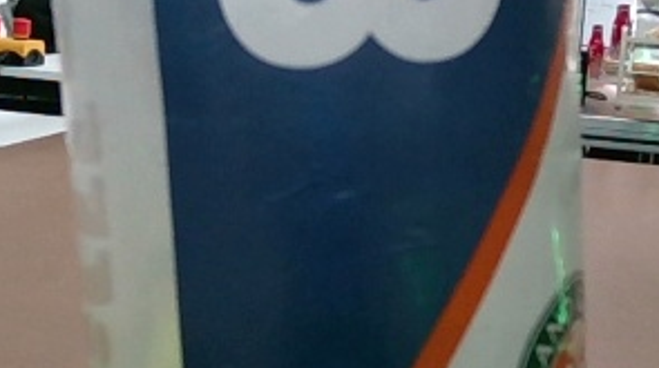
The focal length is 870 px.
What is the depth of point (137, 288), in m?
0.094
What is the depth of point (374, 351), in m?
0.091
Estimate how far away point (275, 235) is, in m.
0.089
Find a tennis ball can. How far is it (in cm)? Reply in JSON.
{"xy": [307, 141], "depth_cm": 8.8}
